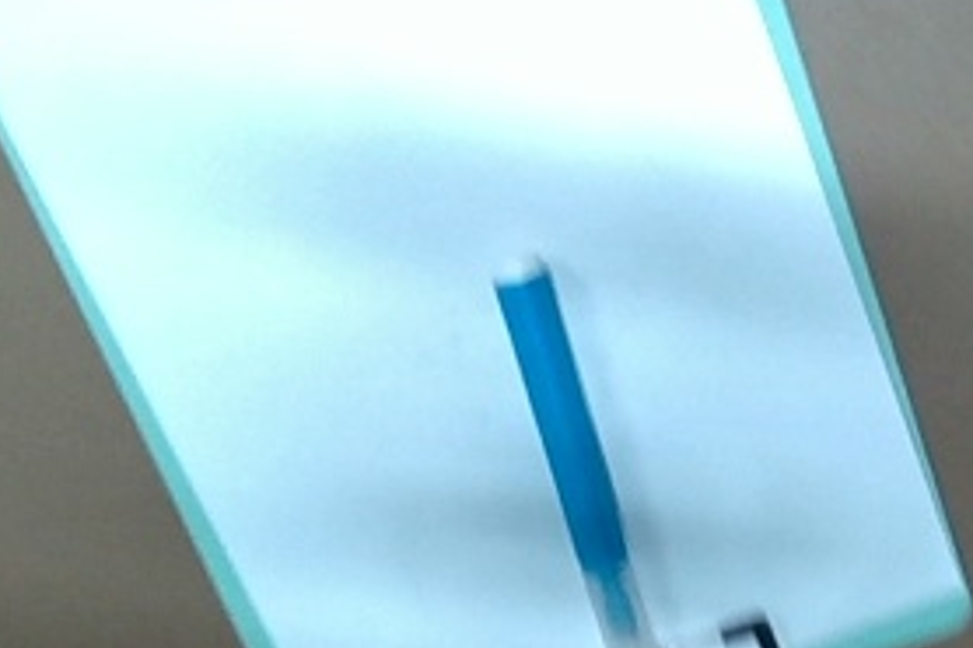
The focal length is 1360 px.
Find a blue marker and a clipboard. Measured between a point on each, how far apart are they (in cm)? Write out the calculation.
Blue marker: pixel (526, 292), depth ≈ 38.9 cm
Clipboard: pixel (397, 8), depth ≈ 37.8 cm
Gap across the image ≈ 8.6 cm
Depth gap = 38.9 - 37.8 = 1.1 cm
Straight-line distance = √(gap across the image² + depth gap²) = √(8.6² + 1.1²) = 8.7 cm
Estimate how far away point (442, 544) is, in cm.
42.4
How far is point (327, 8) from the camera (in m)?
0.378
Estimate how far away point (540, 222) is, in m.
0.396
